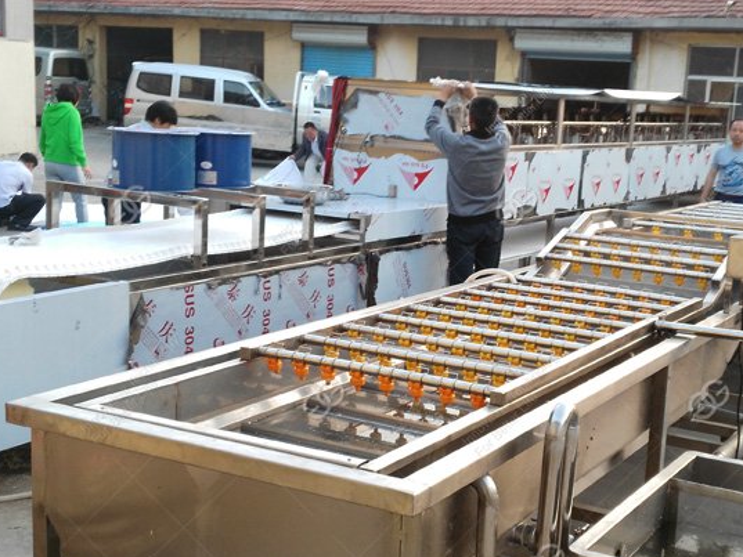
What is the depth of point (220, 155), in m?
5.773
